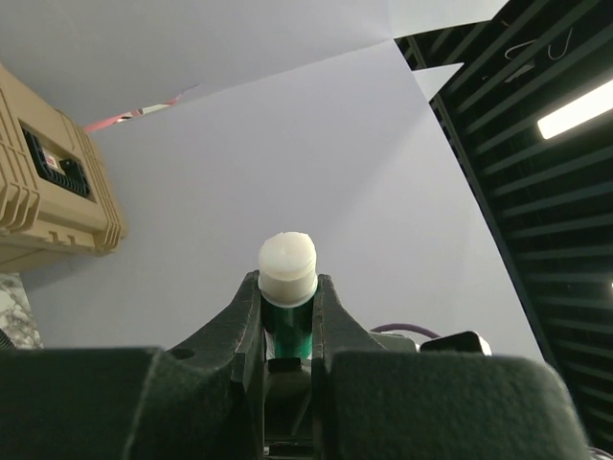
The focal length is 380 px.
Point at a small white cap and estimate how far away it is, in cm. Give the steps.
Pixel: (288, 256)
Edge pixels: (287, 232), (287, 307)
Apparent span = 307 − 232 = 75 px
Actual span ≈ 2.4 cm
Depth = focal length × actual span ÷ apparent span = 380 × 2.4 ÷ 75 = 12.2 cm
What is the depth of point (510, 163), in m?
2.34
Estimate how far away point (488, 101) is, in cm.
239.6
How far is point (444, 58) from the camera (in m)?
2.75
